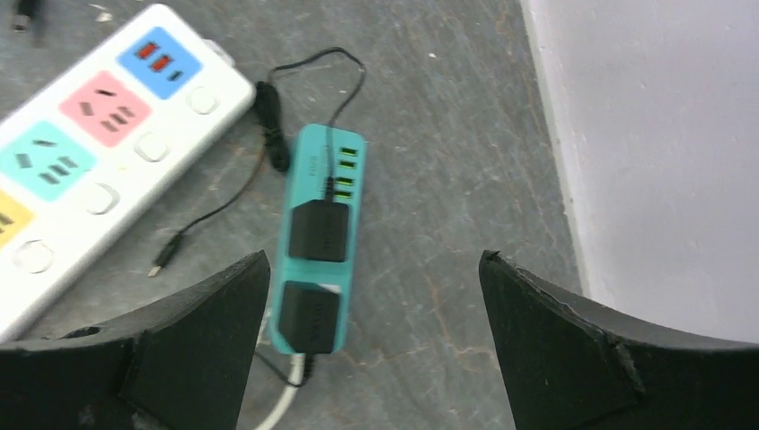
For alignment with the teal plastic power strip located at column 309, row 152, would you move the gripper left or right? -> For alignment with the teal plastic power strip located at column 309, row 152, the direction of travel is left.
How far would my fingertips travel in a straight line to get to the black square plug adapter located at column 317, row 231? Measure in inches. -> The gap between the jaw tips and the black square plug adapter located at column 317, row 231 is about 3.0 inches.
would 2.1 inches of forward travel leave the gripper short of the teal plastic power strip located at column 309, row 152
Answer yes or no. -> yes
